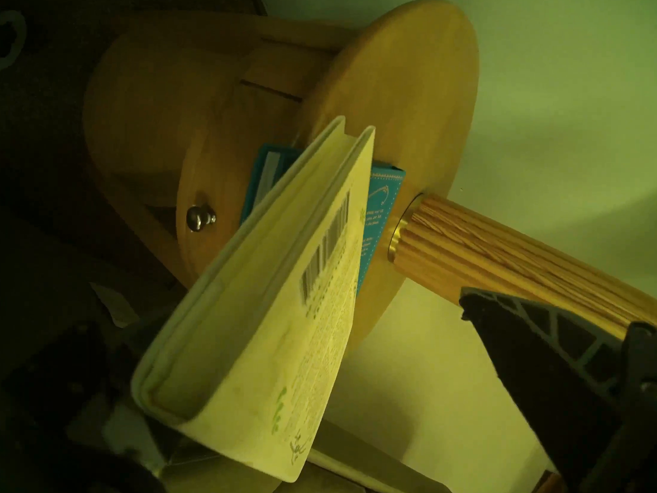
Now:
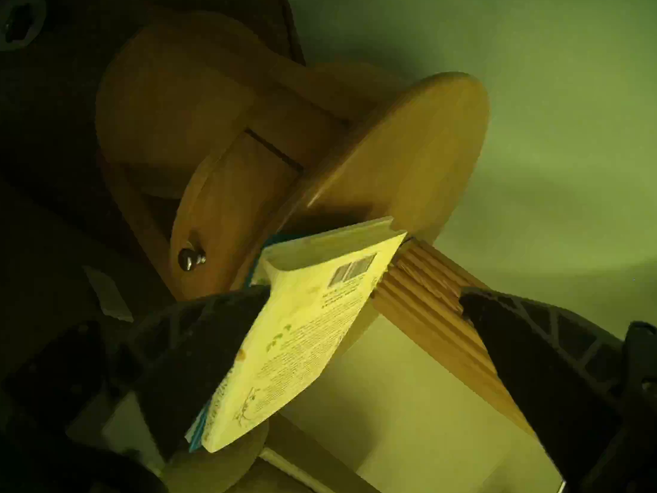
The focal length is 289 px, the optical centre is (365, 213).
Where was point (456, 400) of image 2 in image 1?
[489, 372]
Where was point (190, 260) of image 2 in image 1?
[200, 218]
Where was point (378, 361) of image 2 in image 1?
[404, 346]
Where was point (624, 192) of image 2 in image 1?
[623, 120]
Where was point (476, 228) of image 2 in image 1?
[481, 192]
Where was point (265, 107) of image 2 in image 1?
[255, 58]
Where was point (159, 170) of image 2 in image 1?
[154, 178]
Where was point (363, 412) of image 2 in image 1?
[398, 400]
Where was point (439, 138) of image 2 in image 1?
[436, 67]
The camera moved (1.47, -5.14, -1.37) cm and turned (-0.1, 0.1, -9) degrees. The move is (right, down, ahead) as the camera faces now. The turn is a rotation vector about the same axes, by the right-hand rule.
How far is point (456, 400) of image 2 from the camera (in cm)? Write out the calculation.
Match in image 1: (489, 372)
Lens distortion: too large to triangulate
Estimated depth ≈ 99.6 cm
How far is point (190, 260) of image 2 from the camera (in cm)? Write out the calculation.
Match in image 1: (200, 218)
Lens distortion: too large to triangulate
Estimated depth ≈ 21.3 cm
